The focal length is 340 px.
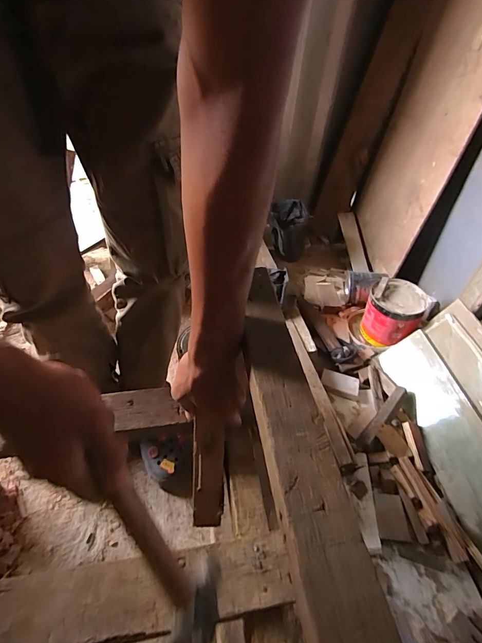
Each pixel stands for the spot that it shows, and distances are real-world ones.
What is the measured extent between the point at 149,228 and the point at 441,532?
0.79m

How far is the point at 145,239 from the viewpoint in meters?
0.52

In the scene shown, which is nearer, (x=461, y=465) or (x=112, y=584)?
(x=112, y=584)

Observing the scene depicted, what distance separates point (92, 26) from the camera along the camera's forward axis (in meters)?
0.33

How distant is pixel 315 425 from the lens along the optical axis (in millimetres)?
301

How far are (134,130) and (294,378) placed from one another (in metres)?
0.36

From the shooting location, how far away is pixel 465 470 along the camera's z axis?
2.547ft

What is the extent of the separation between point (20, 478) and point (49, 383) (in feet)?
2.16

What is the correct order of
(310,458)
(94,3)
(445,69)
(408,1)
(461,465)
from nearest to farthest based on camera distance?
(310,458) → (94,3) → (461,465) → (445,69) → (408,1)

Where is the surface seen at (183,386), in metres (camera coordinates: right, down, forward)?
(-0.064, 0.068, 0.390)

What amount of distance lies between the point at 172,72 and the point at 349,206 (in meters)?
1.11

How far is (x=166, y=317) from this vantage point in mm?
655

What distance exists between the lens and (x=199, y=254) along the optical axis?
0.27 metres

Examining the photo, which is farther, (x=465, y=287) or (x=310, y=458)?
(x=465, y=287)

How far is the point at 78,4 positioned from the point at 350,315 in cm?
100.7

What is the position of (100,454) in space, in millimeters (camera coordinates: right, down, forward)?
(-105, 96, 269)

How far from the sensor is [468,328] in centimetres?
85.6

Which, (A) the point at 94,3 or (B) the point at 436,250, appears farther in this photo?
(B) the point at 436,250

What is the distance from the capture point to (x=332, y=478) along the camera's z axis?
0.901 feet

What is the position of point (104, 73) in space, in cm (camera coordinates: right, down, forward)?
(-15.7, -28.5, 35.5)

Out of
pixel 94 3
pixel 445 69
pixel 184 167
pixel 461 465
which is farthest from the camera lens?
pixel 445 69

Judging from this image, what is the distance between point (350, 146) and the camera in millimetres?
1270

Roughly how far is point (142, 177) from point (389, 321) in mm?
774
